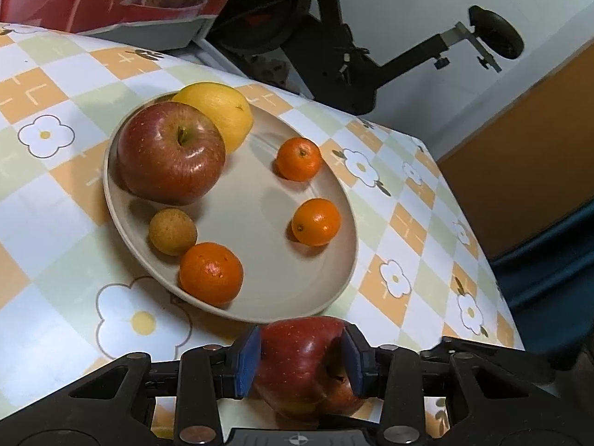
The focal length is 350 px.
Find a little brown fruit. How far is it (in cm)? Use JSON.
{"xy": [172, 231], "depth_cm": 18.3}
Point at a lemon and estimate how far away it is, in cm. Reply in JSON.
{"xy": [221, 109], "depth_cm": 21.3}
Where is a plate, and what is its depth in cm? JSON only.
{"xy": [343, 276], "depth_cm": 24.7}
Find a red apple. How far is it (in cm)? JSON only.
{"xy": [295, 355], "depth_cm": 14.6}
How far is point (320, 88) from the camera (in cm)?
114.1
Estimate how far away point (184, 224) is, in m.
0.187
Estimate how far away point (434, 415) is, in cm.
25.9
